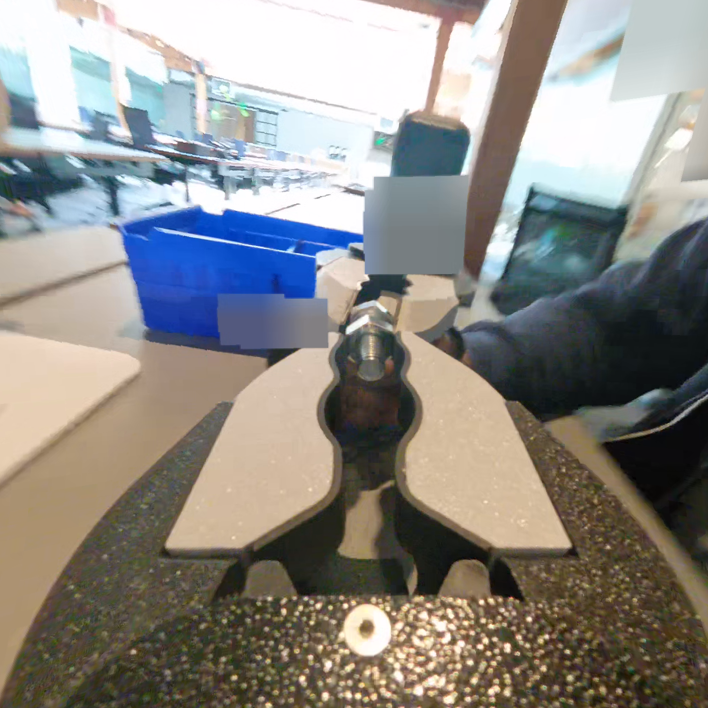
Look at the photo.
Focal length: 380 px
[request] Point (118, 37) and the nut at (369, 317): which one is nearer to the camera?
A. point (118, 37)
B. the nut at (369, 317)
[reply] B
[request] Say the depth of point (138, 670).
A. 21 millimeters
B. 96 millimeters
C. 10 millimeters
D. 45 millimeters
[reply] D
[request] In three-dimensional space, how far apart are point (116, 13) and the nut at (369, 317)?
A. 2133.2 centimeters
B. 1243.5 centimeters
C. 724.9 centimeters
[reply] C
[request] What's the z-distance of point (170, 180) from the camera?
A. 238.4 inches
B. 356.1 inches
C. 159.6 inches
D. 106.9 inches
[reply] C
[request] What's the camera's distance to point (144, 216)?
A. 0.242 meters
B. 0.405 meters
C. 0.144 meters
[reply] B
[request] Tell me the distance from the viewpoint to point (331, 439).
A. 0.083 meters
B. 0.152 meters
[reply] A
